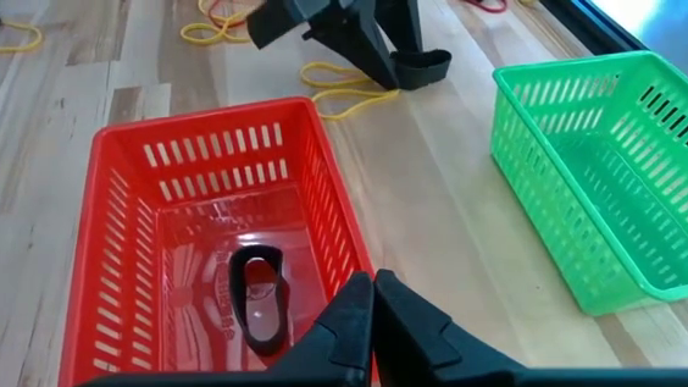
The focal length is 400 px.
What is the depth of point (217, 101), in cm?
30.2
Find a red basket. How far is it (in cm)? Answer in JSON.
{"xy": [123, 220], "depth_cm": 19.7}
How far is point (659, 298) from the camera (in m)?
0.151
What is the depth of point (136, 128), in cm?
20.1
